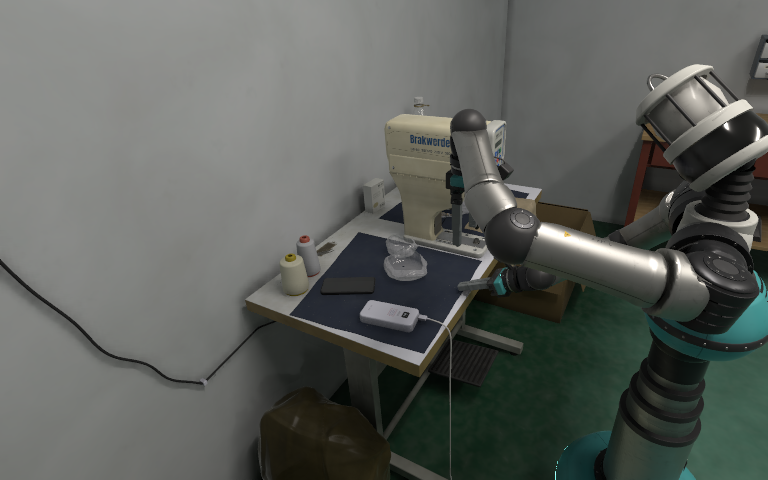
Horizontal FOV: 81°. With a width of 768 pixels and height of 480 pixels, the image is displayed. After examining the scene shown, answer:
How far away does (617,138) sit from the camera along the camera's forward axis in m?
2.854

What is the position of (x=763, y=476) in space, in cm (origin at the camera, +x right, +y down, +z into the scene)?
(128.9, 80.4, 152.8)

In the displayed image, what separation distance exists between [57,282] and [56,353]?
0.154 meters

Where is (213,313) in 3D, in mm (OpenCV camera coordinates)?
(-486, 209, 1281)

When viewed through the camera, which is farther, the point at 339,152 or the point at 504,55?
the point at 504,55

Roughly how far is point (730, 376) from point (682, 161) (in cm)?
167.1

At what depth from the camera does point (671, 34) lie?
2479 mm

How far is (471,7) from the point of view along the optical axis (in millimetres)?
2366

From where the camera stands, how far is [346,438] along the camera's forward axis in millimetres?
1282

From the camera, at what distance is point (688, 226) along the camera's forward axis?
0.755 meters

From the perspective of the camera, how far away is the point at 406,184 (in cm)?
145.3

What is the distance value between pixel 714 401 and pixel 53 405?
2.214 meters

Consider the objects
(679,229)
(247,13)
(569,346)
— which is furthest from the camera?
(569,346)

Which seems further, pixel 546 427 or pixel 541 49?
pixel 541 49

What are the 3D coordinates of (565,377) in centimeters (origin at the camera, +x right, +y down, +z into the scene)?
(79.0, 59.8, 195.6)

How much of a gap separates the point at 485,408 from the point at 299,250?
1052 millimetres

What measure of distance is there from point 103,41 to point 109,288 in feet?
1.700

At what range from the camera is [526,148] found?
3184mm

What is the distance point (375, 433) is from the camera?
1.379m

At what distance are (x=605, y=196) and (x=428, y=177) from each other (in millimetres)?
2149

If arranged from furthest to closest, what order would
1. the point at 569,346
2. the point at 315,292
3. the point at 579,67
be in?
1. the point at 579,67
2. the point at 569,346
3. the point at 315,292

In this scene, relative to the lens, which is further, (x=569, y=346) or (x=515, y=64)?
(x=515, y=64)

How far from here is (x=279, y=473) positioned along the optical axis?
4.398ft
